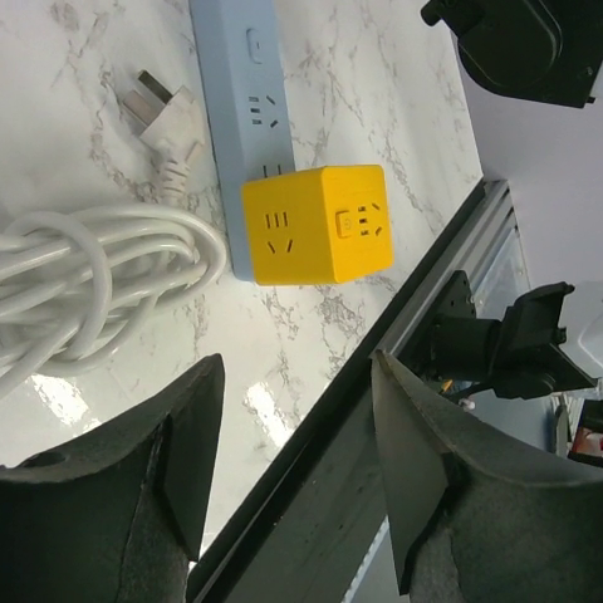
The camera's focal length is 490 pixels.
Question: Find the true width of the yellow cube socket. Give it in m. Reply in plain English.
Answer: Side to side, the width of the yellow cube socket is about 0.056 m.

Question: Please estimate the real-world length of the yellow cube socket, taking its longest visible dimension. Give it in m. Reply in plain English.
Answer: Taking its longest dimension, the yellow cube socket measures about 0.079 m.

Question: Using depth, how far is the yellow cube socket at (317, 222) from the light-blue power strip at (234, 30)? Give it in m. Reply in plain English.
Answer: As the crow flies, the yellow cube socket at (317, 222) to the light-blue power strip at (234, 30) is 0.123 m.

